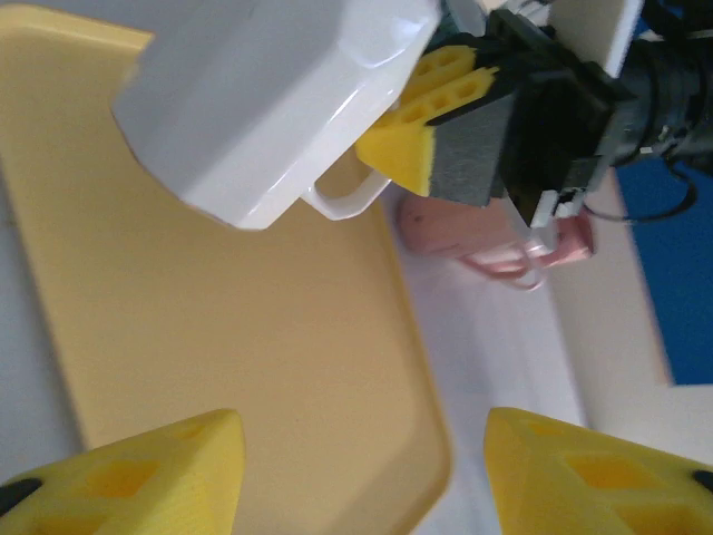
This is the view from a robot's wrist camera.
**What's the camera's distance to the tray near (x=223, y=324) in centimetres? Leave out the unit.**
26.8

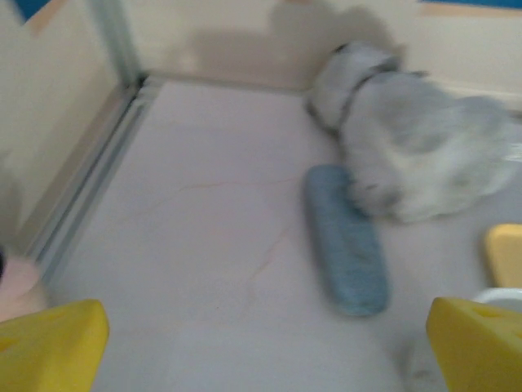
**What's the camera's distance to the blue case near (x=344, y=241) in centimetres? Leave out the unit.**
29.0

